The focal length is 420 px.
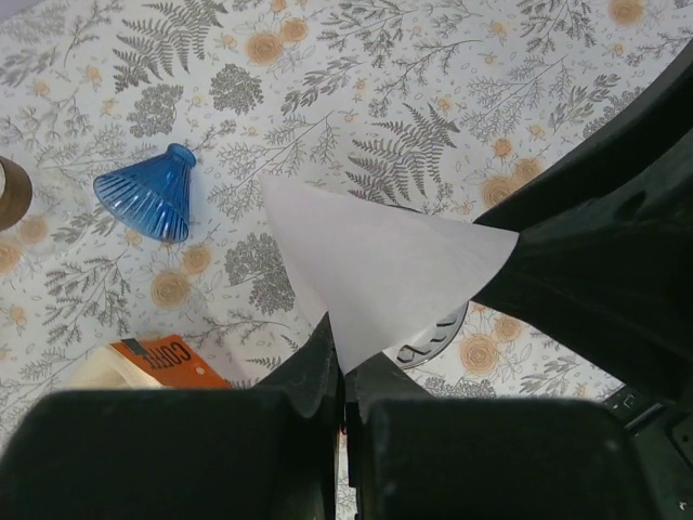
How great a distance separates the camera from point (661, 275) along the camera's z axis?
0.102 meters

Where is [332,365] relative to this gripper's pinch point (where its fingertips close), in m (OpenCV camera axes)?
(-0.002, 0.005, -0.047)

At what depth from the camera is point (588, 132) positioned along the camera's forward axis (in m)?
0.474

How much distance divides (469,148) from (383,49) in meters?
0.152

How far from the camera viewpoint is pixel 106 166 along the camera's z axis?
0.453 metres

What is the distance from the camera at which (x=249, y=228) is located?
1.469 feet

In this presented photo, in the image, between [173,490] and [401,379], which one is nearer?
[173,490]

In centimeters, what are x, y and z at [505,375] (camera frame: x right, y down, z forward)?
(16.2, 11.5, 43.3)

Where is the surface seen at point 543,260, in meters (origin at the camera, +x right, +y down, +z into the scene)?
(0.055, -0.001, 0.118)

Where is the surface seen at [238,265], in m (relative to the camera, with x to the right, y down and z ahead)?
(-0.114, 0.002, 0.442)

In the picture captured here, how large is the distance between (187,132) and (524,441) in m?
0.495

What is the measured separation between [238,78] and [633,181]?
1.509ft

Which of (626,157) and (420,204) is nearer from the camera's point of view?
(626,157)

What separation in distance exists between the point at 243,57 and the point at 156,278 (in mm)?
265

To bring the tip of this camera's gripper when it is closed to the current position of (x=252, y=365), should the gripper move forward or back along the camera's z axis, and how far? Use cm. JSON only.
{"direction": "forward", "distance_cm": 27.9}

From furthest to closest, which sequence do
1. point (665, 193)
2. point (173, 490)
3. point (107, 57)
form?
point (107, 57) → point (665, 193) → point (173, 490)

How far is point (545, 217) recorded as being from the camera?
0.504ft

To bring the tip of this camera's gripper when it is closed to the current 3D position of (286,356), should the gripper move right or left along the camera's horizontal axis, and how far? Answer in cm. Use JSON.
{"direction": "left", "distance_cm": 6.1}

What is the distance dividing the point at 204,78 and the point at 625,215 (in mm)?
480

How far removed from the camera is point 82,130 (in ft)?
1.504

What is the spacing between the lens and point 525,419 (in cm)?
3.2

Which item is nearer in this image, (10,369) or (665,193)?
(665,193)

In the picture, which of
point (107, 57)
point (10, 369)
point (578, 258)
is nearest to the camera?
point (578, 258)

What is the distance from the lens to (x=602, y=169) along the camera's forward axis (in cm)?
13.2

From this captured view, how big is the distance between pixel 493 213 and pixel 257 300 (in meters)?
0.316

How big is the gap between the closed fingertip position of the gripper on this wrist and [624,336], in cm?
8.7

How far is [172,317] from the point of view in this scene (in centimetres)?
43.2
